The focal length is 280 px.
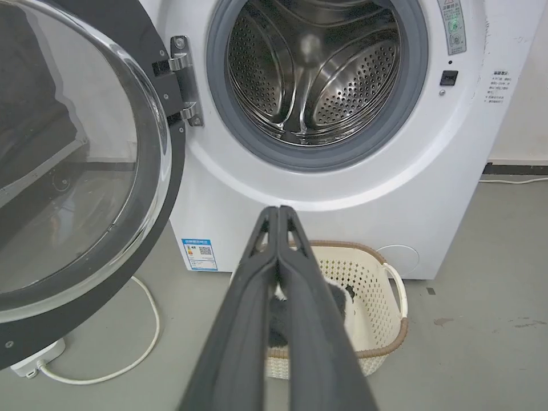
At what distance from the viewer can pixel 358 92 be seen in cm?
74.7

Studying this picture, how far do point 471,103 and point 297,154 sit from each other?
0.290 meters

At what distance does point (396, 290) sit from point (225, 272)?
1.355 feet

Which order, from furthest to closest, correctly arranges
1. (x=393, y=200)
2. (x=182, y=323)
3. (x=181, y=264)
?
(x=181, y=264), (x=182, y=323), (x=393, y=200)

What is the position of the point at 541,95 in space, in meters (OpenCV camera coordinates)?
(0.879, -0.364, 0.835)

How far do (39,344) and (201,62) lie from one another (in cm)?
43.5

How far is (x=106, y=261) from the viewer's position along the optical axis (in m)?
0.319

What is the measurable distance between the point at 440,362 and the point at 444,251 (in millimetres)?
220

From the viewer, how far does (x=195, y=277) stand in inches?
28.82

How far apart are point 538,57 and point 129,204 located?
1.175 m

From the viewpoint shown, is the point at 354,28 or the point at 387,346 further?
the point at 354,28

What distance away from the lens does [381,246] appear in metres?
0.592

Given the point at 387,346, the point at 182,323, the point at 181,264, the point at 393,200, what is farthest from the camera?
the point at 181,264

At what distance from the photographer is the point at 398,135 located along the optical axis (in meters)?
0.464

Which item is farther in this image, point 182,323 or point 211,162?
point 182,323

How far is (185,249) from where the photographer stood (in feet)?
2.174

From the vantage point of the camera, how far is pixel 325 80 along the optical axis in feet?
2.468

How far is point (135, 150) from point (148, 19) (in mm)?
167

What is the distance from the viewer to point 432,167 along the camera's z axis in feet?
1.533

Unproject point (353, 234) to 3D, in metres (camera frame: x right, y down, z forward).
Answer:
(0.165, 0.062, 0.580)

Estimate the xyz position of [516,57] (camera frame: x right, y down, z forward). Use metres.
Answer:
(0.338, -0.206, 0.354)

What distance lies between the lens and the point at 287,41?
0.710 meters

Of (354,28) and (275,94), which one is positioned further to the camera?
(275,94)
